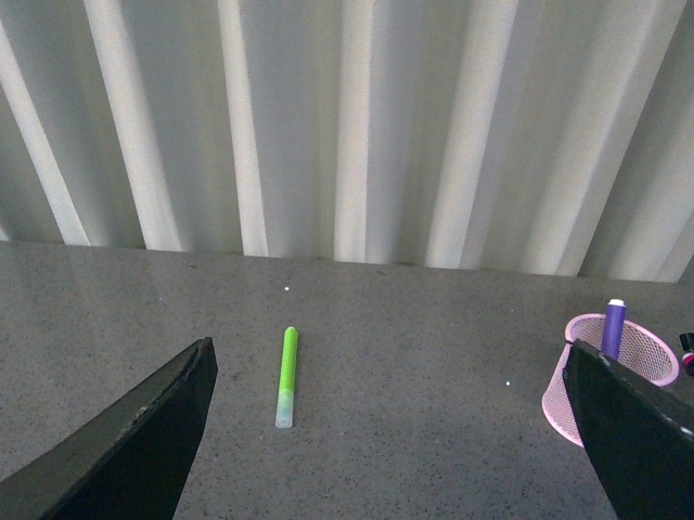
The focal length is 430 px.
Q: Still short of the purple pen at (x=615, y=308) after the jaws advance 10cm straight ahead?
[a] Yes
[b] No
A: a
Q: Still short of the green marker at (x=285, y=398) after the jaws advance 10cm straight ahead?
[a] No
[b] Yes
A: b
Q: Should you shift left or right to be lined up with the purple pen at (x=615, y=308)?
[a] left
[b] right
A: b
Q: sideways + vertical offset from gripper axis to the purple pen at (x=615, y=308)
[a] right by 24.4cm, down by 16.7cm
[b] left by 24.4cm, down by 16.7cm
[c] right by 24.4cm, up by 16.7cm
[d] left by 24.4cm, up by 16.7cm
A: a
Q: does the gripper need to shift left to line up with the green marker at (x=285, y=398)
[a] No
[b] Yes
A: b
